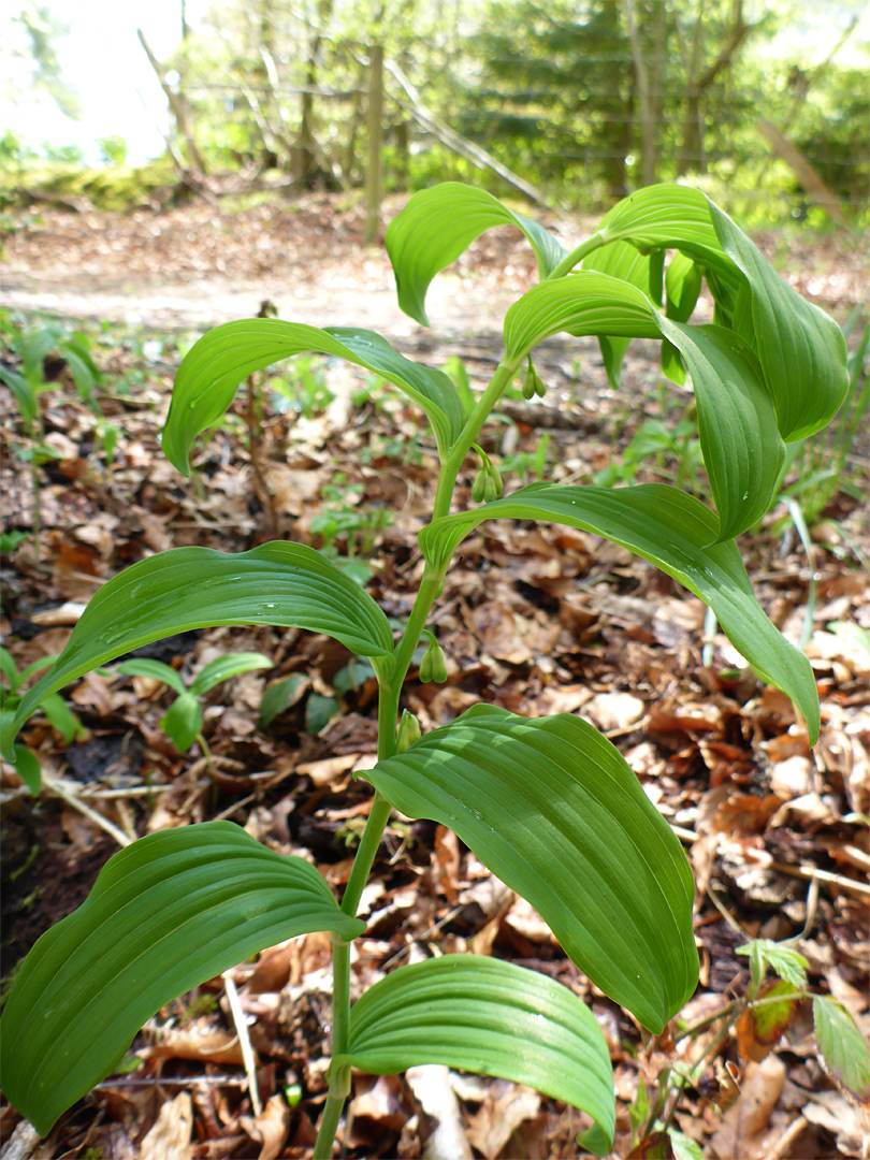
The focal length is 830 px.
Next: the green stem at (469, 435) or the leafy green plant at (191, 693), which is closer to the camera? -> green stem
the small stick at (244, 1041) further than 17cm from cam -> Yes
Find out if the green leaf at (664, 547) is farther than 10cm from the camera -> Yes
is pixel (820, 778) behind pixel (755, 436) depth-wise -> Yes
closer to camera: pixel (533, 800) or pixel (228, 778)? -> pixel (533, 800)
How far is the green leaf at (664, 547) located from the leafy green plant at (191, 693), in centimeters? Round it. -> 28
